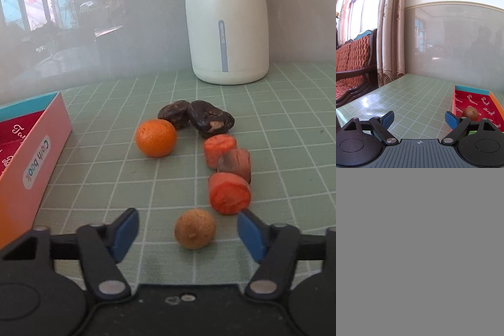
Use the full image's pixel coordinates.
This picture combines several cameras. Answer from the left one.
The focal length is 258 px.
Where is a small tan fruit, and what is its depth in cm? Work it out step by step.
Pixel: (194, 229)
Opposite edges: (174, 229), (216, 229)
Apparent size = 216 - 174 = 42 px
Actual size ~ 2.6 cm
Distance = focal length * actual size / apparent size = 258 * 2.6 / 42 = 16.0 cm
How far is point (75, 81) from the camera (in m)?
0.512
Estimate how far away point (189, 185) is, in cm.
21.4
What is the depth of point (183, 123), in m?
0.280
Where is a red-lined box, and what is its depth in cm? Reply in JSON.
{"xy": [32, 160], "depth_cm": 21.3}
